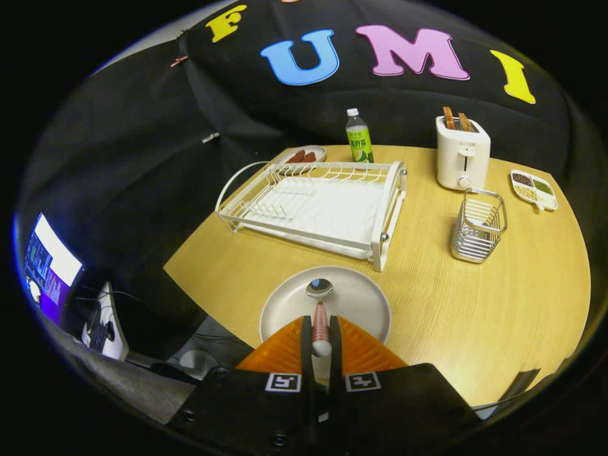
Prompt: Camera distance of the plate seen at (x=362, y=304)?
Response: 28.2 centimetres

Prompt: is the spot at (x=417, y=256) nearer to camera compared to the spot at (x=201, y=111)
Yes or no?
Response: Yes

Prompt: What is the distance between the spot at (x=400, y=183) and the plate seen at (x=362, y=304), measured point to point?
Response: 31.2 centimetres

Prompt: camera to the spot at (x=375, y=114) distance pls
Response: 64.2 centimetres

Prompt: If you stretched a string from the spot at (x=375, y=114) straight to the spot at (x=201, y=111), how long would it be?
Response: 87.1 centimetres

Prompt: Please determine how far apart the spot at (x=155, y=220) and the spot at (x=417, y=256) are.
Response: 107.4 centimetres

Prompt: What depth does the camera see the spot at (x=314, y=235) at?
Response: 34.9 centimetres

